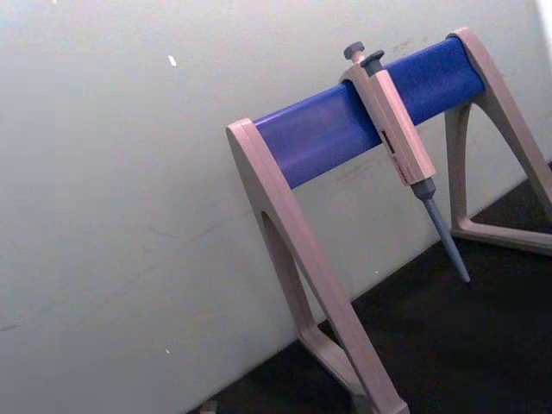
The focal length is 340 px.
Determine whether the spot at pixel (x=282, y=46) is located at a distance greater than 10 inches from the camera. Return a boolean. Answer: true
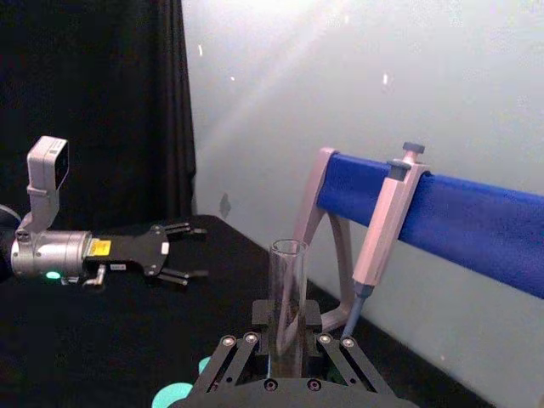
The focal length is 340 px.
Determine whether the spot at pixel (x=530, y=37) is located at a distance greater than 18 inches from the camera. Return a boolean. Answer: false
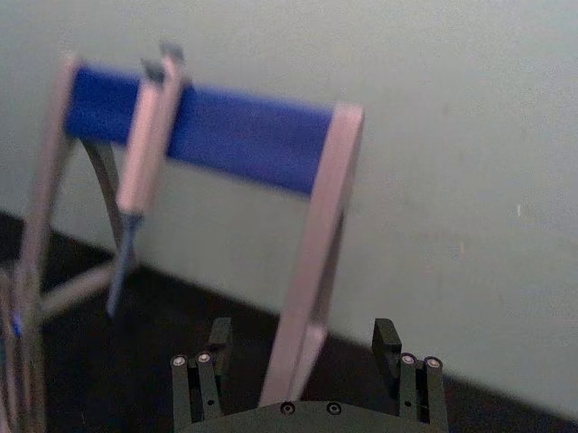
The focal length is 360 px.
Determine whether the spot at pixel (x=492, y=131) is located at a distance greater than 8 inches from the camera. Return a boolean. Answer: true
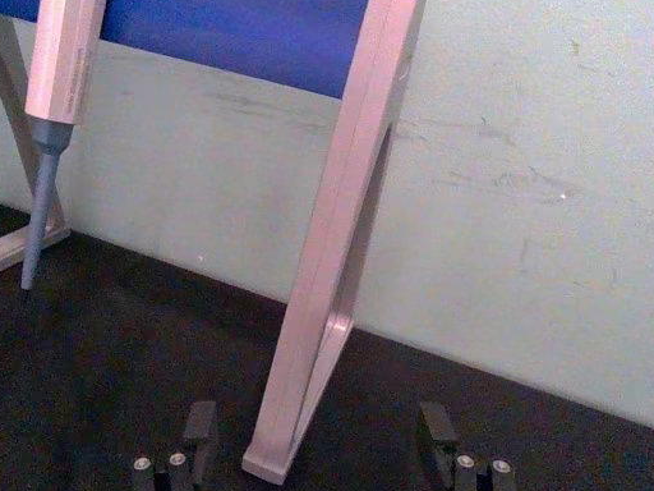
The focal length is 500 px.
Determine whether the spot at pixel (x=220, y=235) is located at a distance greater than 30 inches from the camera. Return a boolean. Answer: false
